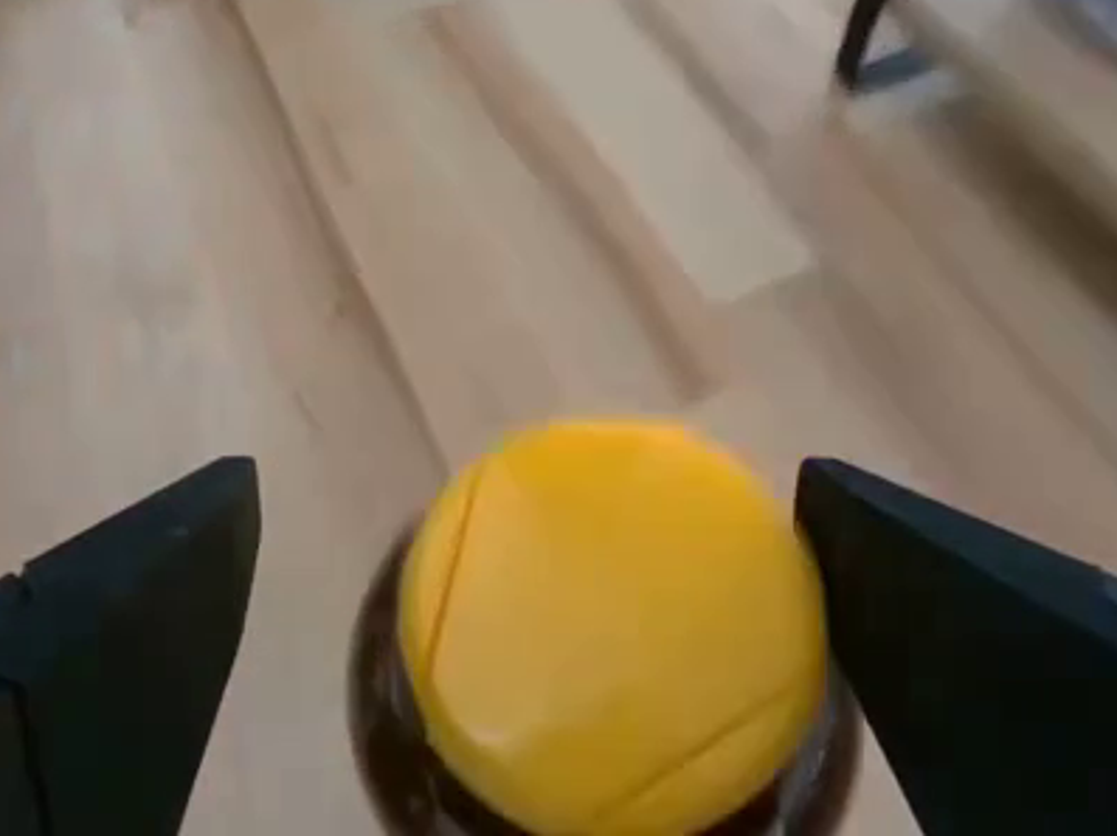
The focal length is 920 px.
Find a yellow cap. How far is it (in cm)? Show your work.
Pixel: (614, 617)
Edges: (400, 627), (822, 627)
Size in the image = 822 - 400 = 422 px
True size ≈ 4.5 cm
Depth = focal length * true size / size in the image = 920 * 4.5 / 422 = 9.8 cm
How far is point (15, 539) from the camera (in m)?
0.260
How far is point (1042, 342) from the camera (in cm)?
26.3
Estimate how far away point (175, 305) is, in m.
0.300
